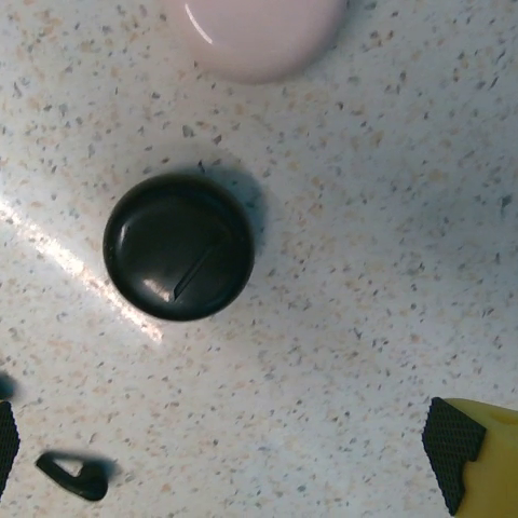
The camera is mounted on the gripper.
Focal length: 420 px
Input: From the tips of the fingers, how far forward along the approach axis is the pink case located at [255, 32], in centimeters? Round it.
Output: 6 centimeters
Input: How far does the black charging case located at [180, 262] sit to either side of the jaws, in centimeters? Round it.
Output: 1 centimeter left
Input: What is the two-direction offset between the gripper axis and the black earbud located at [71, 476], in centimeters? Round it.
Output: 6 centimeters left, 9 centimeters down
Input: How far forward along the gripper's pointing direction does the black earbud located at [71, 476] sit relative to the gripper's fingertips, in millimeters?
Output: 51 millimeters
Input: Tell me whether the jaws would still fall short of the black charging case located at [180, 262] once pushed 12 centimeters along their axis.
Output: Nope
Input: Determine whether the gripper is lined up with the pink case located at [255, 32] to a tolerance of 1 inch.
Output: Nope
